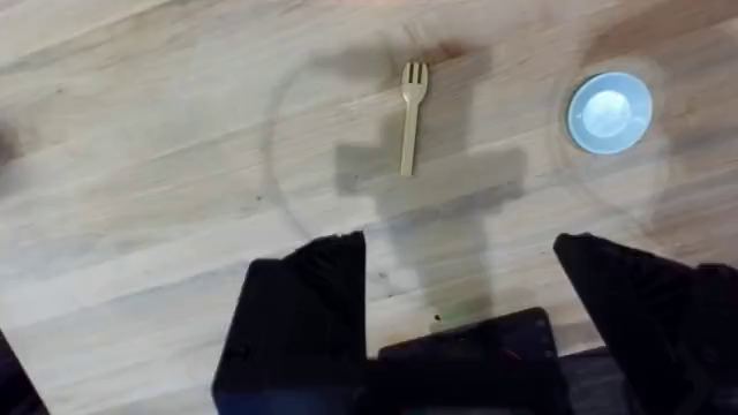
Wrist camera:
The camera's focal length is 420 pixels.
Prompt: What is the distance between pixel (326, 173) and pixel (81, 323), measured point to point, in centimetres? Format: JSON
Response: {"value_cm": 35.5}

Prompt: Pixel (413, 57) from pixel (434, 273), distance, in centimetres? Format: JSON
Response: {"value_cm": 23.2}

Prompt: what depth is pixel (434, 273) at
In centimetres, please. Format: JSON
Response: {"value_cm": 47.1}

